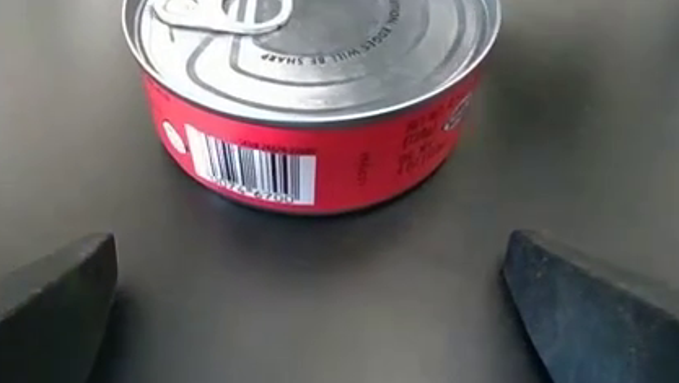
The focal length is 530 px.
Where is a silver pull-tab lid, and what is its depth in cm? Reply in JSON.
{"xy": [191, 10], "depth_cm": 12.0}
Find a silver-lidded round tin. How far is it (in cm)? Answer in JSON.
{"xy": [315, 10], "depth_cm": 11.9}
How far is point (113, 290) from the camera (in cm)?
10.4
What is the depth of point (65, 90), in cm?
15.1
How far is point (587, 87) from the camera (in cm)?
14.1
